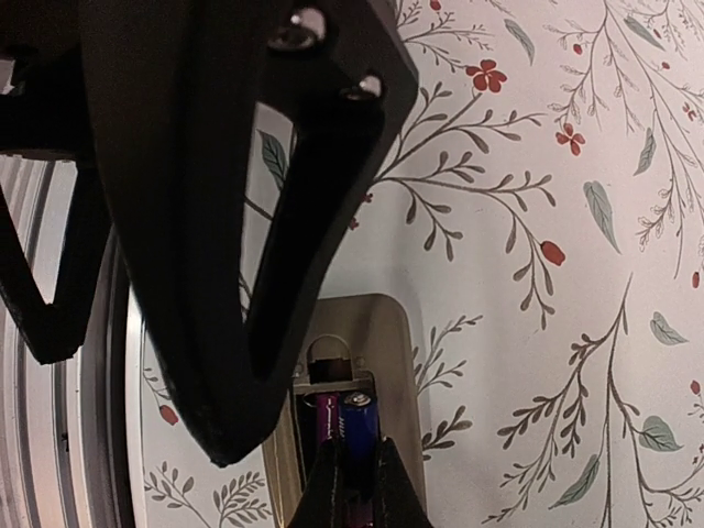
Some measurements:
3D distance between the surface at (334, 221) and the surface at (187, 481) (inches):
4.7
farther item, the surface at (209, 503) vs the surface at (110, 351):
surface at (110, 351)
the surface at (539, 162) camera range (inches):
5.4
measured depth of the surface at (349, 360) (inches):
4.1
camera depth of the surface at (545, 261) (inches):
5.0
nearer item, the surface at (187, 481) vs the surface at (334, 221):
surface at (334, 221)
the surface at (545, 261) to the surface at (349, 360) dist (inches):
3.2
